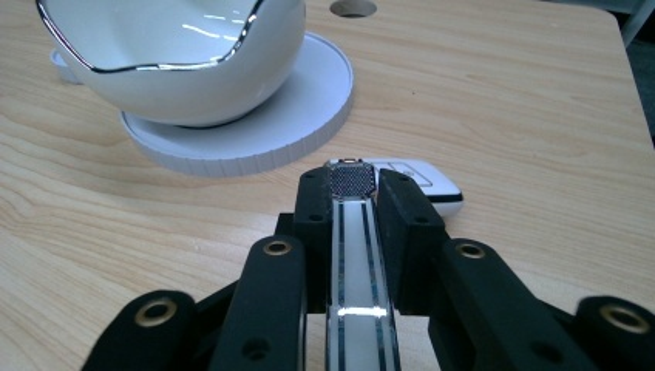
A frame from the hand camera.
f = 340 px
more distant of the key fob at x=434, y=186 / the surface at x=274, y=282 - The key fob at x=434, y=186
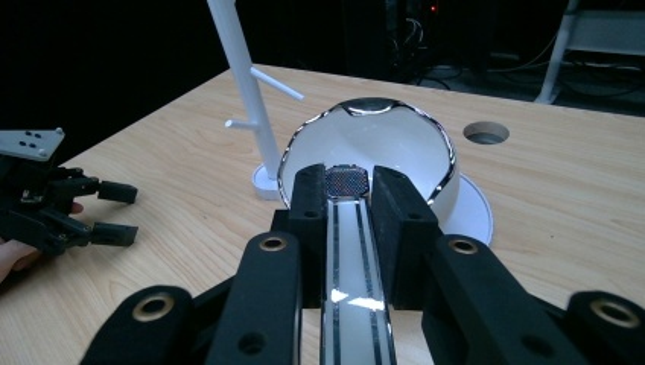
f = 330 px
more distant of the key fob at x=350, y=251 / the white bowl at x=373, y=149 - The white bowl
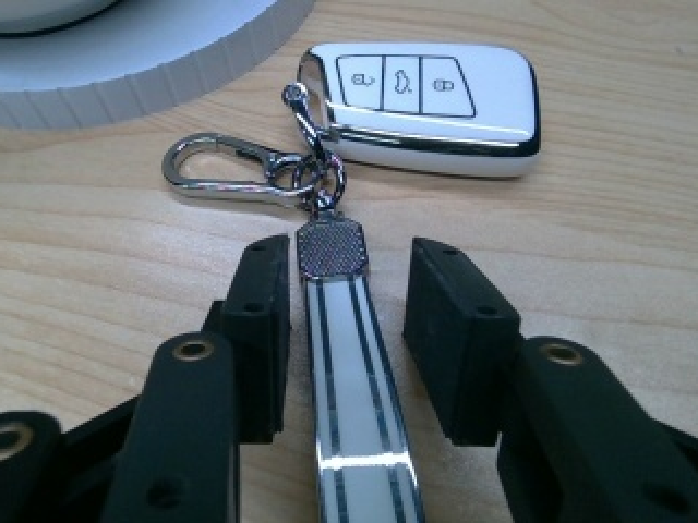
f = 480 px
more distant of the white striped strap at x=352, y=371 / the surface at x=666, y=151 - The surface at x=666, y=151
